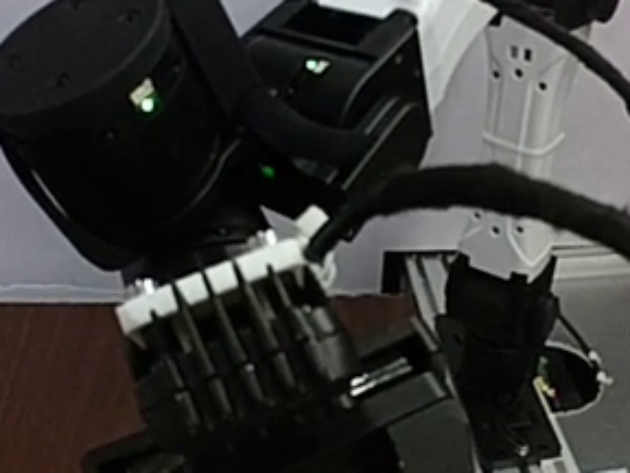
**Relative to the camera, is pixel [348, 460] nearer than pixel [16, 408]?**
Yes.

**Relative to the camera, is pixel [222, 222] nearer than pixel [401, 351]?**
No.

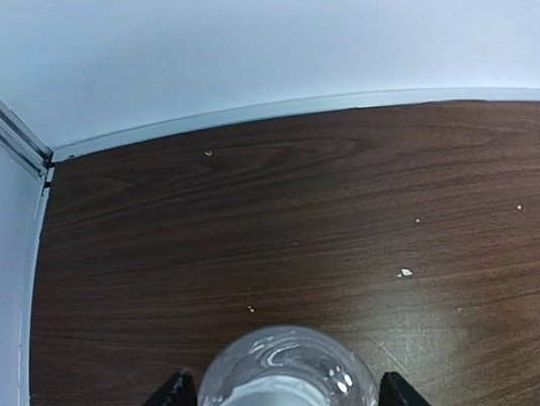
**Relative to the camera, is pixel [186, 328] nearer than pixel [330, 58]?**
Yes.

**Relative to the camera, is pixel [418, 16] nearer than pixel [351, 117]?**
Yes.

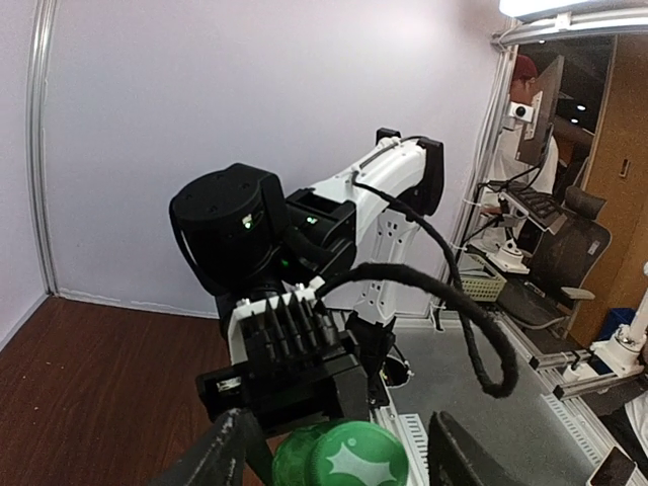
**Relative to the camera, is pixel [45, 171] nearer than pixel [317, 373]?**
No.

**Relative to the camera, is pixel [83, 130] nearer than pixel [520, 259]?**
Yes.

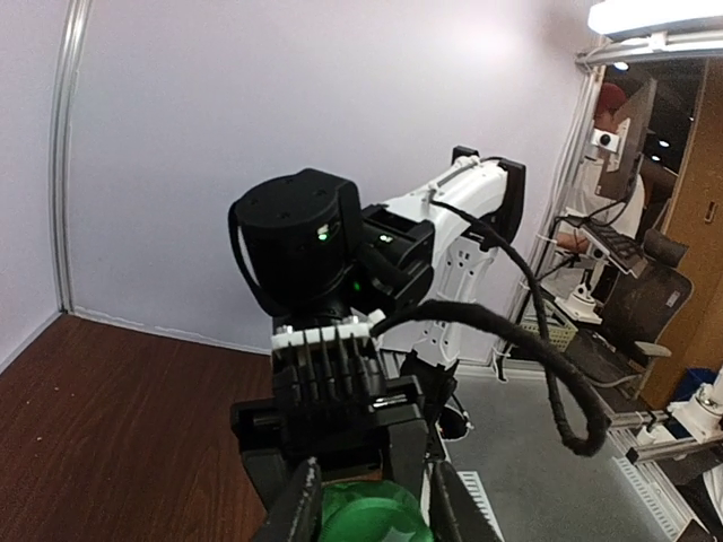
**Relative to the camera, is pixel [678, 244] nearer than pixel [443, 228]?**
No.

**Relative to the camera, is pixel [134, 517] nearer than pixel [114, 372]?**
Yes.

